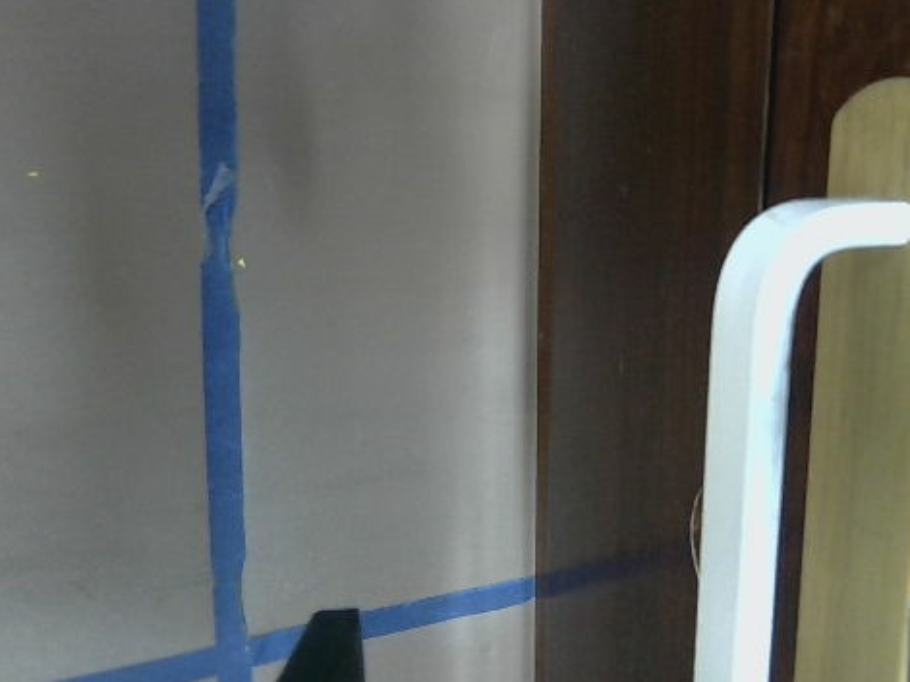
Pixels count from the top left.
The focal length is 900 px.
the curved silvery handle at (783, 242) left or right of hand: right
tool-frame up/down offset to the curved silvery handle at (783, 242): up 69 mm
